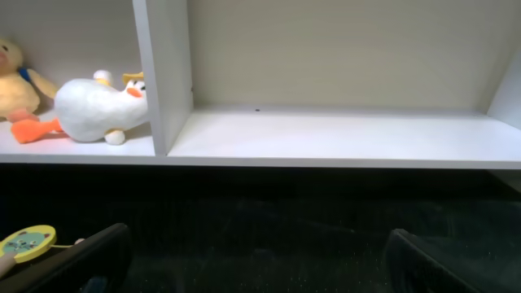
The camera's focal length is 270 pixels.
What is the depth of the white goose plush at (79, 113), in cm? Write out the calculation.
True size ≈ 7.8 cm
Edge pixels: (79, 141), (80, 79)
Size in pixels = √((80 − 79)² + (141 − 79)²) = 62 px
Distance = focal length × true size / size in pixels = 270 × 7.8 / 62 = 34.0 cm
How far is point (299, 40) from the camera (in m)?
0.44
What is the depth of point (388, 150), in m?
0.34
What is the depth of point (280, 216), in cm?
36.3
